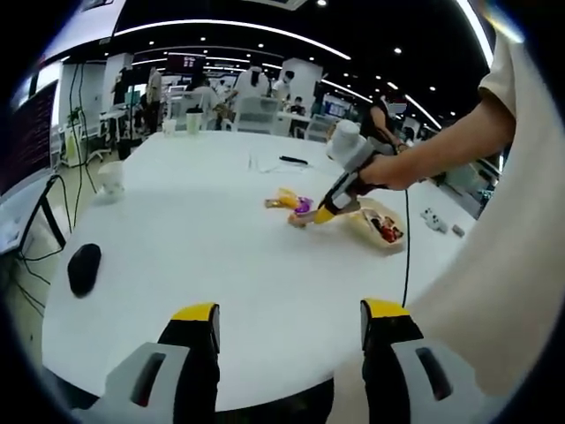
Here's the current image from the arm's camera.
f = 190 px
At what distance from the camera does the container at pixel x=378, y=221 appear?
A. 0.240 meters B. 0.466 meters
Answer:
B
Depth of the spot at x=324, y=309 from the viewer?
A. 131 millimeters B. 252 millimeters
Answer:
B
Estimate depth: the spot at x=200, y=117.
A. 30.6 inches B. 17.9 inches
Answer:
A
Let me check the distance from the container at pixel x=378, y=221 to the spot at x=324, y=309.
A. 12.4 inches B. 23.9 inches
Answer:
A
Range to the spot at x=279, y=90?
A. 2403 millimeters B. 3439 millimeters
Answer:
B
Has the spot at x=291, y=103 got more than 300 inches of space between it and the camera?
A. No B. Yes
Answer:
A
